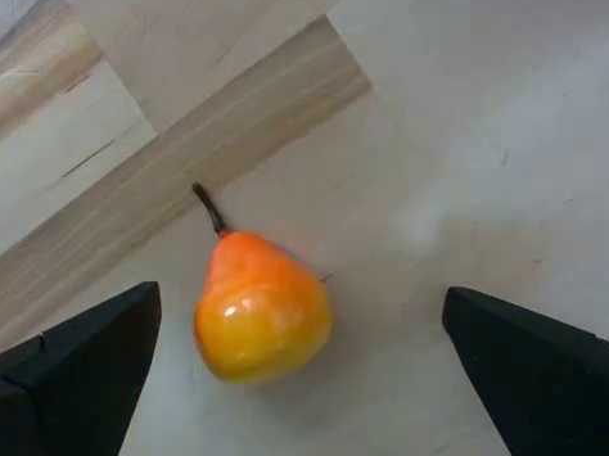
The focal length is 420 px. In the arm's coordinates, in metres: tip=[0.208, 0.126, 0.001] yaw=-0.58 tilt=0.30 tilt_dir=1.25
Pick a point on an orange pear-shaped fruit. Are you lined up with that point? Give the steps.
Orange pear-shaped fruit: at (262, 307)
Where the gripper would land: (306, 301)
Error right in the picture ≈ -0.009 m
Error up in the picture ≈ 0.003 m
Picture right, in the arm's axes = (cos(yaw), sin(yaw)) = (cos(-0.58), sin(-0.58)) = (0.836, -0.548)
Picture up, in the arm's axes = (-sin(yaw), cos(yaw)) = (0.548, 0.836)
Move = error right × picture right + error up × picture up = -0.009 × (0.836, -0.548) + 0.003 × (0.548, 0.836) = (-0.006, 0.007) m
Goal = tip + move = (0.208, 0.126) + (-0.006, 0.007) = (0.202, 0.133) m
Distance to move = √((-0.006)² + 0.007²) = 0.009 m
Lined up (within 0.02 m)? 0.009 < 0.02, so yes
